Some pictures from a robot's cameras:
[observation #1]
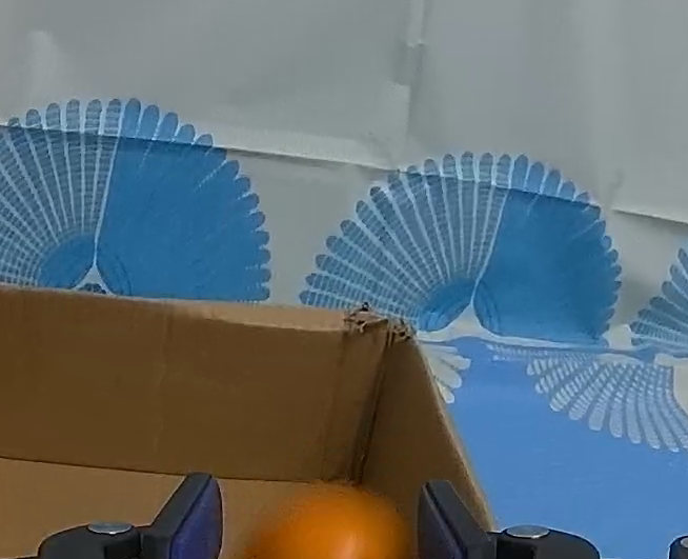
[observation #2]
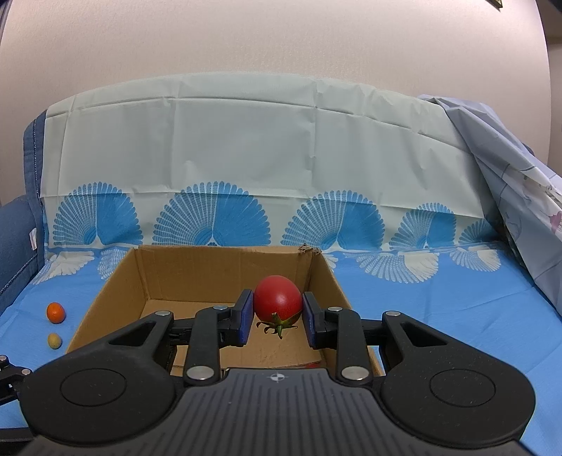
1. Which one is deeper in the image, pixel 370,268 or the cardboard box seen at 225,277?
pixel 370,268
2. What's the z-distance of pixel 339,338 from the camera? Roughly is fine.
8cm
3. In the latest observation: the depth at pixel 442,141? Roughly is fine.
64cm
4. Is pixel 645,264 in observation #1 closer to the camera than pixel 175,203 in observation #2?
no
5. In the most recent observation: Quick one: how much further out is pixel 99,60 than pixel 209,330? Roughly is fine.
45cm
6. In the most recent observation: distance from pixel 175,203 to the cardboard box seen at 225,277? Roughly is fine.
25cm
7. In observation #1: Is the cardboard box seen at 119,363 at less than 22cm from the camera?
no
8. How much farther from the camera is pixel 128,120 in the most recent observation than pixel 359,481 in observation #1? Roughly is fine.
8cm
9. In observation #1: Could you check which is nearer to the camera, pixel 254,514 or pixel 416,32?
pixel 254,514
